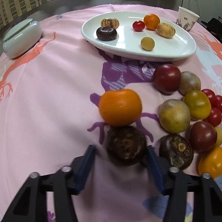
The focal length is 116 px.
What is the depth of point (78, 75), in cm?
16.3
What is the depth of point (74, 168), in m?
0.075
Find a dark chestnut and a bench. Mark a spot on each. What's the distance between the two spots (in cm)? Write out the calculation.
Dark chestnut: pixel (126, 146), depth: about 10.3 cm
Bench: pixel (45, 111), depth: about 13.8 cm
Offset across the image: about 11.7 cm
Depth offset = 13.8 - 10.3 = 3.5 cm
Distance = sqrt(offset across the image^2 + depth offset^2) = sqrt(11.7^2 + 3.5^2) = 12.2 cm
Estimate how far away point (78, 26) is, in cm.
23.5
